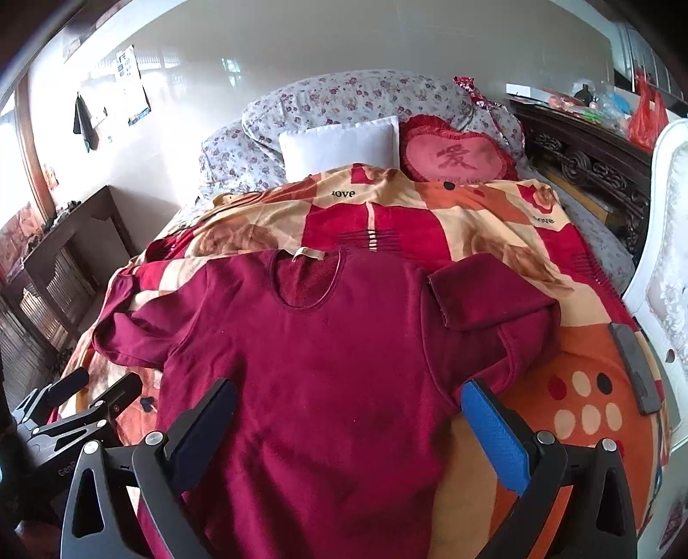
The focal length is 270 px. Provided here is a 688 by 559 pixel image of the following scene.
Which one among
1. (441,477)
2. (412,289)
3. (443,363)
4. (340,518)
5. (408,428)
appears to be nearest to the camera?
(340,518)

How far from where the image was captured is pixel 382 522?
0.165m

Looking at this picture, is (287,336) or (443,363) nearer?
(443,363)

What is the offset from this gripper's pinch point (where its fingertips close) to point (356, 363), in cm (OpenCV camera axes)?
(1.0, 2.6, 15.0)

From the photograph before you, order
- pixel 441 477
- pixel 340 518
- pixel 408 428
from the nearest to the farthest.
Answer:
pixel 340 518 < pixel 441 477 < pixel 408 428

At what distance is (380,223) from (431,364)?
1.022 feet

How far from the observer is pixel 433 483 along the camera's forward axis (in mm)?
185

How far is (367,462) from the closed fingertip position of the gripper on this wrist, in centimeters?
13.5

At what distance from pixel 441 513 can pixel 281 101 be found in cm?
115.2

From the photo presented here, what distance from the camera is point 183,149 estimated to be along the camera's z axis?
3.487 feet

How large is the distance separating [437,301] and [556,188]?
0.887 metres

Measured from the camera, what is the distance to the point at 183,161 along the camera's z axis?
111.6cm

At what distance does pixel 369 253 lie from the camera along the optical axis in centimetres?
34.6

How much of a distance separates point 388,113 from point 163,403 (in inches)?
40.19

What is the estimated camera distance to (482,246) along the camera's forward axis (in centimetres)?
41.7

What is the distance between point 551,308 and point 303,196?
0.524 metres

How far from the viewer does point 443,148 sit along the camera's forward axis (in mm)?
735

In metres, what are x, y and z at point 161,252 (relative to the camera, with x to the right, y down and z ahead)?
(-0.477, -0.137, 0.555)

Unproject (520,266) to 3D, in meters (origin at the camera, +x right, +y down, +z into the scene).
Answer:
(0.309, -0.069, 0.394)

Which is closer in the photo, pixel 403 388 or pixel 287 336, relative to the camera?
pixel 403 388

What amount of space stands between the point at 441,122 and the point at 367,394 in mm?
970

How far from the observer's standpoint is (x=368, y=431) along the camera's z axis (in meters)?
0.232

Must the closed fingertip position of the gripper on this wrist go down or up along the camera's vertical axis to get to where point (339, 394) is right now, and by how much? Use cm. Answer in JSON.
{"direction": "down", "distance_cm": 5.5}

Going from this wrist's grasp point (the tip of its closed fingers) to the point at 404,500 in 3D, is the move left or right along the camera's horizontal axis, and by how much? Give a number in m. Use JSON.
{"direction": "right", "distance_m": 0.048}

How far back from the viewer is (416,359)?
0.266m

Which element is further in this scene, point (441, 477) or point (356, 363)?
point (356, 363)

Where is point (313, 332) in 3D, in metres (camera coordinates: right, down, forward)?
(-0.039, 0.032, 0.312)
